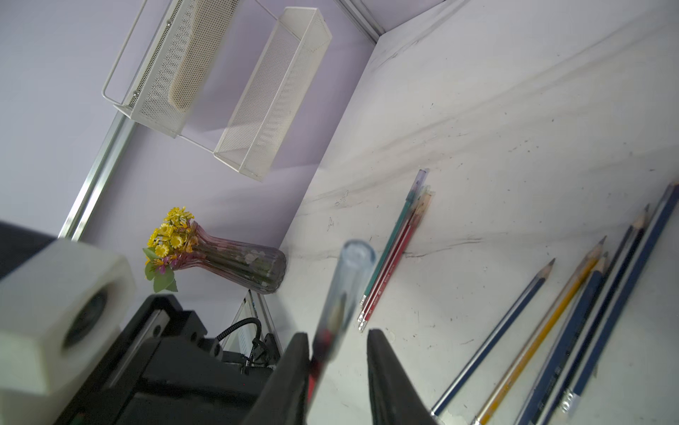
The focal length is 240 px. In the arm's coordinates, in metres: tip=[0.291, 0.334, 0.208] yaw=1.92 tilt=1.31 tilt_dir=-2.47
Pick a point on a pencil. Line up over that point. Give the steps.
Pencil: at (571, 287)
Where the gripper would land: (516, 384)
Offset right in the picture ≈ 0.065 m
Offset up in the picture ≈ 0.053 m
Picture right, in the arm's axes = (cos(yaw), sin(yaw)) = (cos(1.92), sin(1.92)) = (-0.342, 0.940)
Picture up, in the arm's axes = (-sin(yaw), cos(yaw)) = (-0.940, -0.342)
Move = offset right * picture right + offset up * picture up = 0.065 * (-0.342, 0.940) + 0.053 * (-0.940, -0.342) = (-0.072, 0.043) m
New position = tip + move = (0.291, 0.334) + (-0.072, 0.043) = (0.219, 0.377) m
Length of the move = sqrt((-0.072)^2 + 0.043^2) = 0.084 m
Lined up before moving (within 0.02 m)? 0.084 >= 0.02, so no
